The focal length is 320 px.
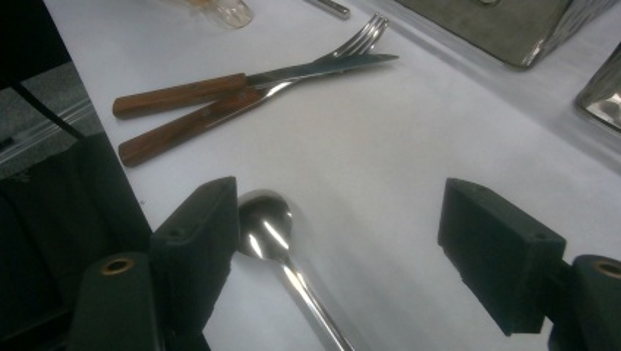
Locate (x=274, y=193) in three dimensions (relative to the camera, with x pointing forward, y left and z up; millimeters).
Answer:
(181, 20, -10)

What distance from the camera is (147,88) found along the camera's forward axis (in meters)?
0.243

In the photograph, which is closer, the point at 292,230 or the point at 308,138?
the point at 292,230

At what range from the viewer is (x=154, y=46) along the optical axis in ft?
0.884

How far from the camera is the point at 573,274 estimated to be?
61 millimetres

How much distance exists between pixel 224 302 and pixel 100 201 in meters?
0.181

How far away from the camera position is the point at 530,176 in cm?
17.3

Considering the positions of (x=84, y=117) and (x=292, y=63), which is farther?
(x=84, y=117)

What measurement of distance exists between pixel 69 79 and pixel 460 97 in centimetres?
150.7

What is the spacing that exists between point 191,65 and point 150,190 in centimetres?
11.2

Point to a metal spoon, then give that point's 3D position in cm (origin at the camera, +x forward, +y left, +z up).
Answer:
(267, 225), at (16.3, 2.2, -2.6)

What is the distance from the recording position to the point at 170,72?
0.250m

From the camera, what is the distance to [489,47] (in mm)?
214

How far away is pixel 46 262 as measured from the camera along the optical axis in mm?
231

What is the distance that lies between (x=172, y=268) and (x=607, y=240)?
193 mm

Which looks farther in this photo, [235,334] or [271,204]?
[271,204]

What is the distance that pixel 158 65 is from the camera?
0.256 metres

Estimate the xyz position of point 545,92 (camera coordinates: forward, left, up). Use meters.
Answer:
(0.200, -0.149, 0.053)
